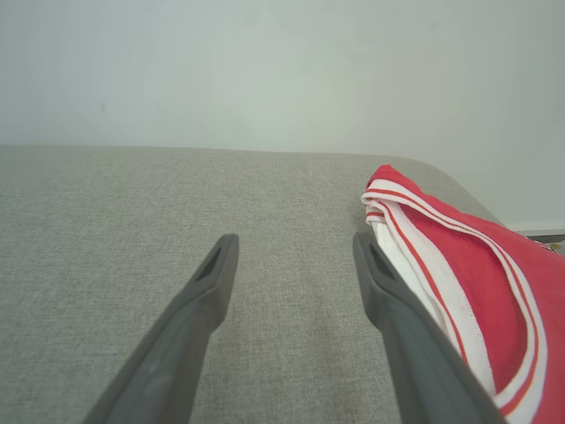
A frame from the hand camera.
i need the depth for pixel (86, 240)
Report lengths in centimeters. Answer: 20.0
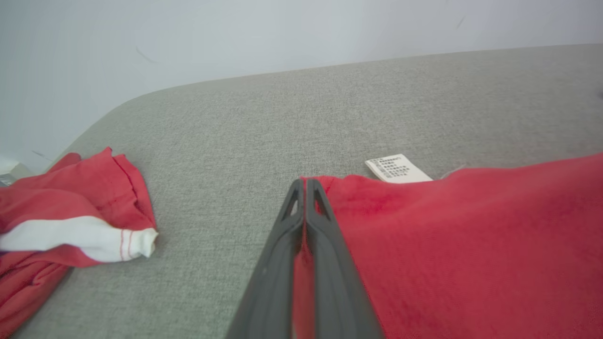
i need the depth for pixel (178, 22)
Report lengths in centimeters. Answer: 38.0
